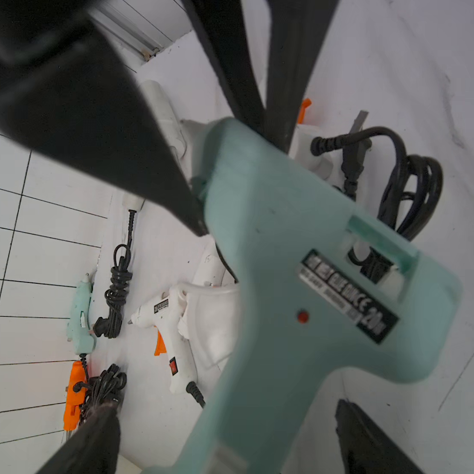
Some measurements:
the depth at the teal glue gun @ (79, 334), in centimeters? Approximately 46.1 cm.
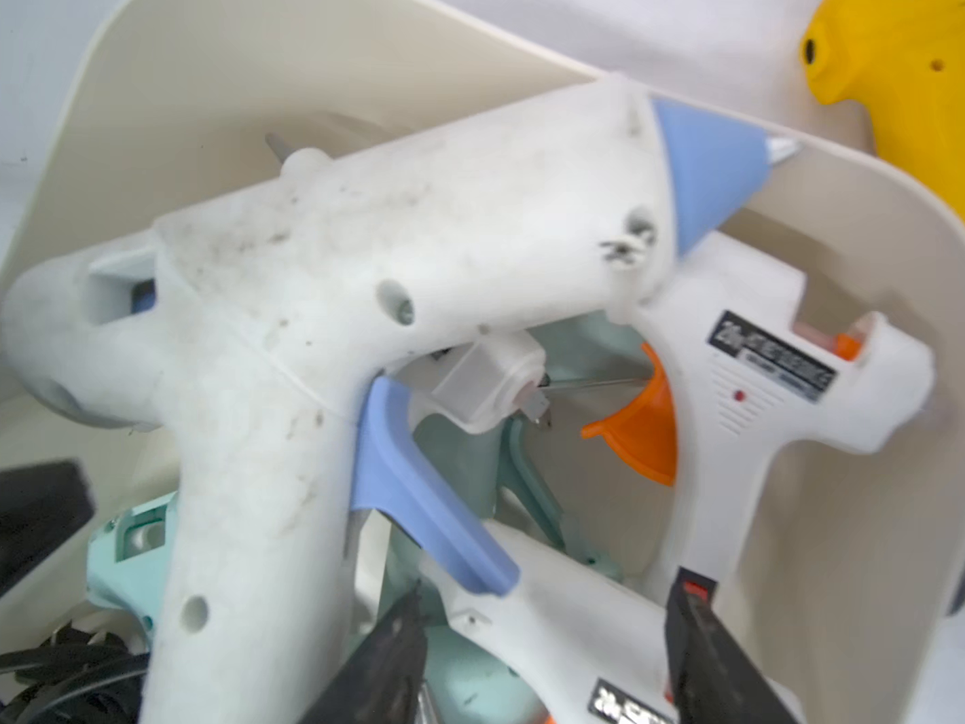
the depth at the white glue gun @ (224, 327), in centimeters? Approximately 9.3 cm.
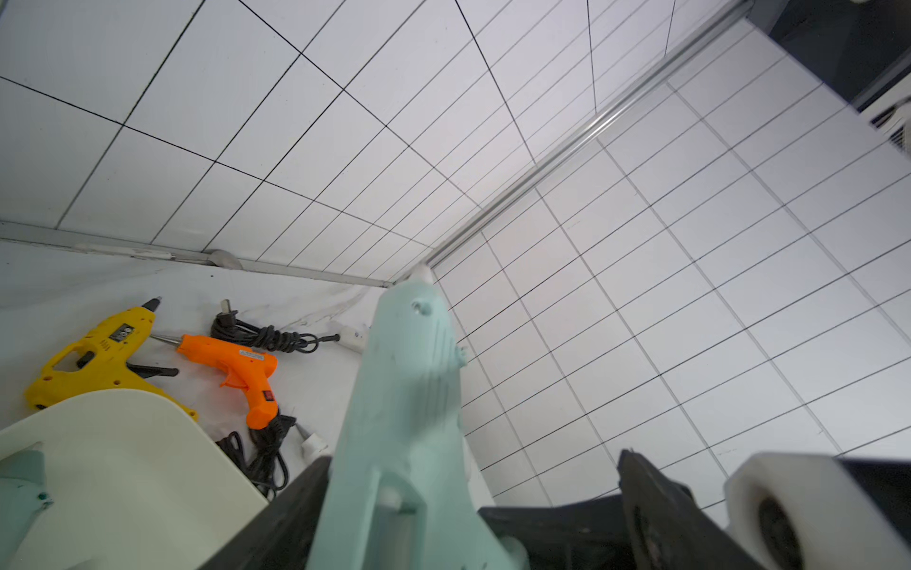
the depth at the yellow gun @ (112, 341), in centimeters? Approximately 30.4 cm.
